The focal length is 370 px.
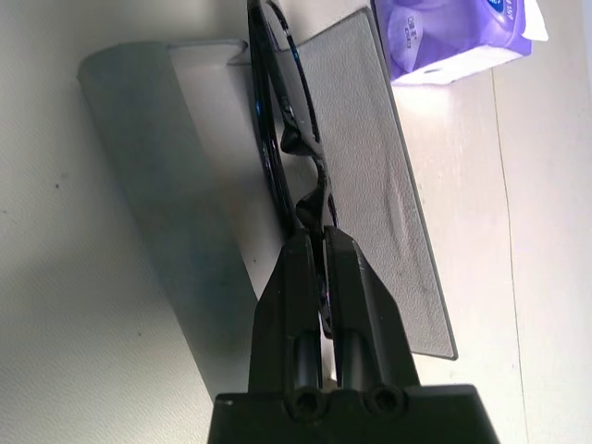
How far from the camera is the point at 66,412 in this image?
10.8cm

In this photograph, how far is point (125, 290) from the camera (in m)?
0.12

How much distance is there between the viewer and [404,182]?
0.454 feet

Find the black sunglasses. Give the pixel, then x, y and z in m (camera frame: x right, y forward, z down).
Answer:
[286, 140], at (-0.002, 0.137, -0.030)

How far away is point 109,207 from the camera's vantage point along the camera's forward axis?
0.12 metres

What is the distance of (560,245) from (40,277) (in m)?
0.55

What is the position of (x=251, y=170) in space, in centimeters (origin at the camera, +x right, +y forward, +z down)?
(-1.7, 15.8, -2.2)

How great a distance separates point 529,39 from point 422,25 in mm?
76

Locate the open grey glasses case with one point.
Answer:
(371, 157)

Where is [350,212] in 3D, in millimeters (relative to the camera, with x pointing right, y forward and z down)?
(26, 160, -4)

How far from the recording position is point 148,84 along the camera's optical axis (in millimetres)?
105

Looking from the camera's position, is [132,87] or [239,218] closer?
[132,87]

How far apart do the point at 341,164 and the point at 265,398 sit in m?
0.11

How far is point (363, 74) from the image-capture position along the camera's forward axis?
0.14 metres

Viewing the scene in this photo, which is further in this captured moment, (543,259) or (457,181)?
(543,259)

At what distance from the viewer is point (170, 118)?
108 mm

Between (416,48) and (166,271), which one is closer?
(166,271)

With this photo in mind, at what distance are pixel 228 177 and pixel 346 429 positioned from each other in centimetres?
11.2

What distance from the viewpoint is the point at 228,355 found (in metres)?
0.12
